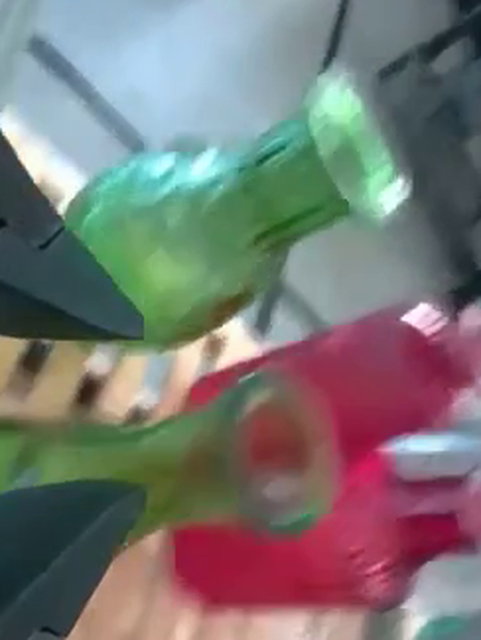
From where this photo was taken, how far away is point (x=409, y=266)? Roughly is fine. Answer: The camera is 11 feet from point (x=409, y=266).
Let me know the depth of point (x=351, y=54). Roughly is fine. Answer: It's roughly 12 feet from the lens.
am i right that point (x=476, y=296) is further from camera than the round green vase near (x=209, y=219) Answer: yes
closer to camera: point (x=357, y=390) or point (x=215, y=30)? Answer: Pretty sure it's point (x=357, y=390).
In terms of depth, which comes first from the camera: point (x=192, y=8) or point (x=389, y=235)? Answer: point (x=192, y=8)
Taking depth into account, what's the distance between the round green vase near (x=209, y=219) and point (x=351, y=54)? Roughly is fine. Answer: ~12 feet
